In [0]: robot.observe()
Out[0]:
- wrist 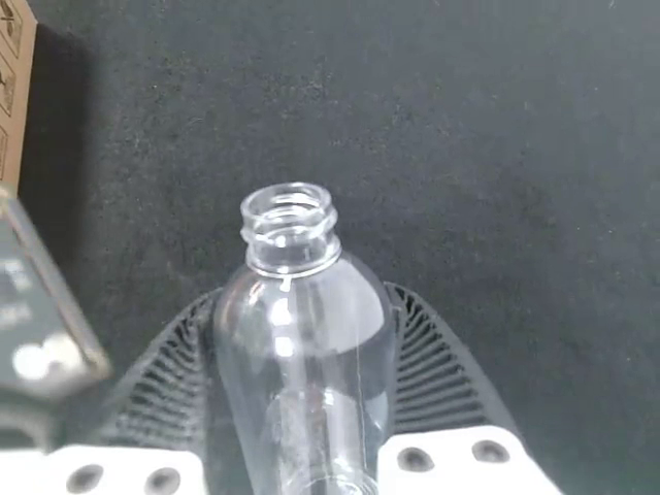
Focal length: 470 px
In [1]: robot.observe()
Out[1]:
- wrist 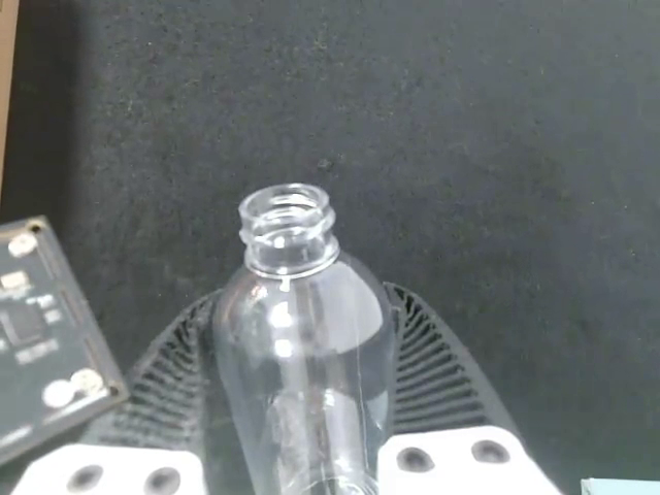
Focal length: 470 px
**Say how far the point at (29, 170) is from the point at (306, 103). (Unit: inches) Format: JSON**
{"answer_in": 5.2}

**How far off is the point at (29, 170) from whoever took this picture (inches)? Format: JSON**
{"answer_in": 8.3}

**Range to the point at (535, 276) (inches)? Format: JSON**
{"answer_in": 8.8}

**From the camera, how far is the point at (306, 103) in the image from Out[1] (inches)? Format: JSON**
{"answer_in": 9.2}

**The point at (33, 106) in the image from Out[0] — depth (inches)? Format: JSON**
{"answer_in": 9.3}

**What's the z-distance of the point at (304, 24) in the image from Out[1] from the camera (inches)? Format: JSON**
{"answer_in": 9.7}

